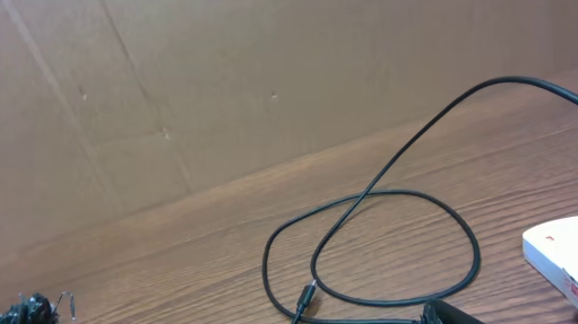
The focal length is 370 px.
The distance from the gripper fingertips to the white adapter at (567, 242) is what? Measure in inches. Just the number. 11.6
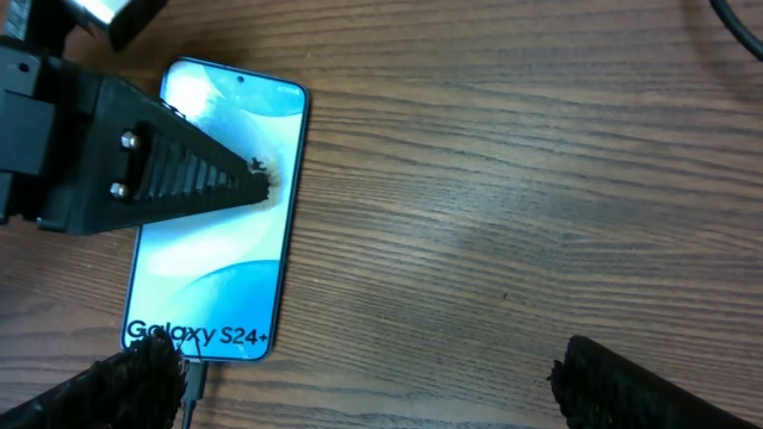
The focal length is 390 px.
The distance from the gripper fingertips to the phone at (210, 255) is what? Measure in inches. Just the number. 6.0
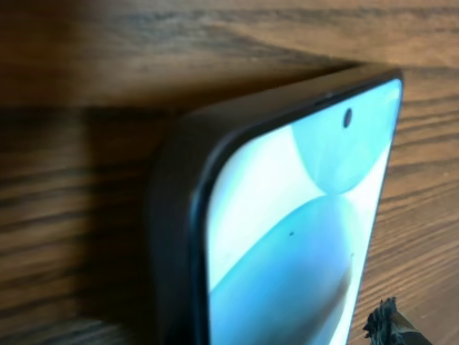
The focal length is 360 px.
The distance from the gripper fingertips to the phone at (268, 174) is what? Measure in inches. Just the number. 2.0
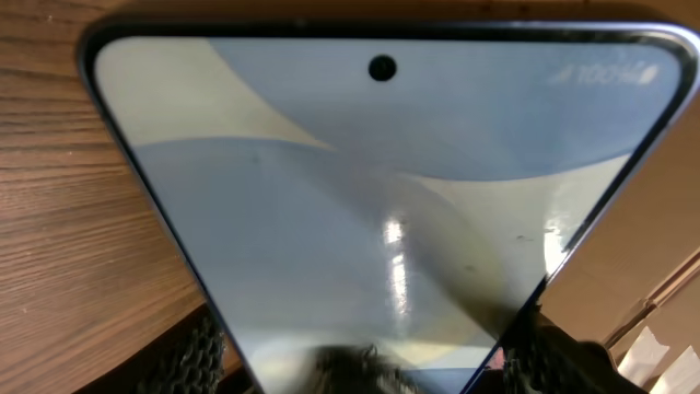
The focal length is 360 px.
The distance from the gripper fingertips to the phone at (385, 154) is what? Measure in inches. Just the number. 2.2
